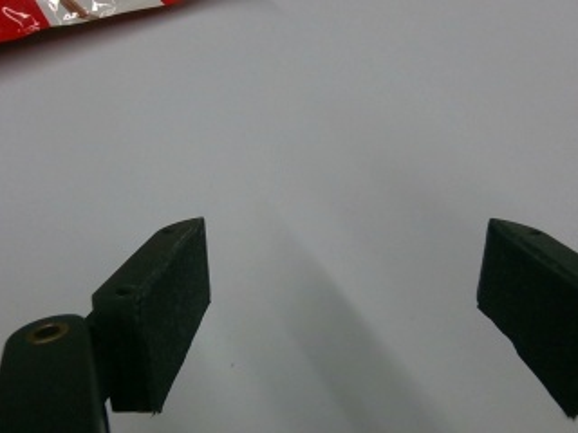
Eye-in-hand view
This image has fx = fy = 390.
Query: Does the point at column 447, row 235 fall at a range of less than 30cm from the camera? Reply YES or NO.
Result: YES
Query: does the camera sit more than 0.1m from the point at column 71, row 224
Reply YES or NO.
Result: YES
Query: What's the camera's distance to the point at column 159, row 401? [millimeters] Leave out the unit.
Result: 73
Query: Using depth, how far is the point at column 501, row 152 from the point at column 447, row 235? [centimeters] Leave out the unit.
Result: 6.6
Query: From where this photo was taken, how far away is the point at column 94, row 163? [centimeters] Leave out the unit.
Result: 17.7
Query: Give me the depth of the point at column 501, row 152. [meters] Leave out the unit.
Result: 0.202
